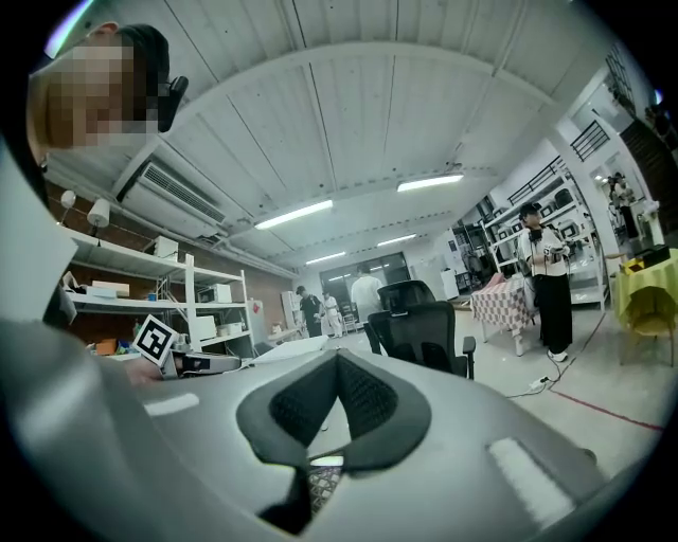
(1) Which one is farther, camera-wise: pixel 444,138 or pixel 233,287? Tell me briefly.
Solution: Pixel 233,287, by depth.
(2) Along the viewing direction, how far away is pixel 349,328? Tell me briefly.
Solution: Approximately 523 cm.
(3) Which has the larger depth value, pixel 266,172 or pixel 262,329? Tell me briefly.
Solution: That would be pixel 262,329.
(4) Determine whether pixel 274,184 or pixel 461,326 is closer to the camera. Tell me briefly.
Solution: The nearer one is pixel 274,184.
